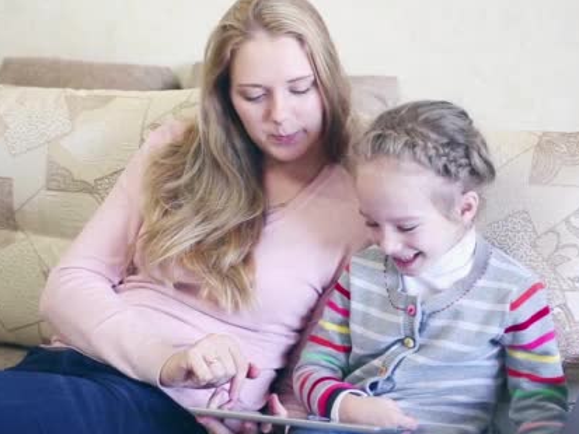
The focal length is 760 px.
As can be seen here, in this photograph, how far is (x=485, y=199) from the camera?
114 cm

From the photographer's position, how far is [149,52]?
176cm

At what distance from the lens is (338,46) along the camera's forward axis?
5.20 feet

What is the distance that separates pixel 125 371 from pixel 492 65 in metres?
0.88

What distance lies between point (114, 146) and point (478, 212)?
2.41 ft

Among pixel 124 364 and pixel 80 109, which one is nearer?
pixel 124 364

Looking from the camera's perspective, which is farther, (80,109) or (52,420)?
(80,109)

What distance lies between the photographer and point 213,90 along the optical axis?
1215mm

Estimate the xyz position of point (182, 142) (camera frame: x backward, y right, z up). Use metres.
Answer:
(-1.29, -0.18, 0.13)

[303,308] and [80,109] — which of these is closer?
[303,308]

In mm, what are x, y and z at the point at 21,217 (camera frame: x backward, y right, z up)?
(-1535, -544, -1)

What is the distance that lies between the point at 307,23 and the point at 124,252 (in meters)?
0.48

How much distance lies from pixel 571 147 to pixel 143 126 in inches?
29.8

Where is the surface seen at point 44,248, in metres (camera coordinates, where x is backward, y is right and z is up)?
(-1.51, -0.49, -0.06)

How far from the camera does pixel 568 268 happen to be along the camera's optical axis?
1140mm

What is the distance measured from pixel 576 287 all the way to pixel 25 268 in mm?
1023

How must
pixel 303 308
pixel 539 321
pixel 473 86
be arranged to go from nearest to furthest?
pixel 539 321 < pixel 303 308 < pixel 473 86

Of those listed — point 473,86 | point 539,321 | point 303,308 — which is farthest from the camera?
point 473,86

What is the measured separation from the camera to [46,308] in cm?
120

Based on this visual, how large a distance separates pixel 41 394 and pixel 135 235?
1.06 ft

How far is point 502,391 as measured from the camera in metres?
1.04

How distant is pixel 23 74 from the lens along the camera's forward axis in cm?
173

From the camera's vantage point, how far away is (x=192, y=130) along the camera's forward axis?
1298 millimetres
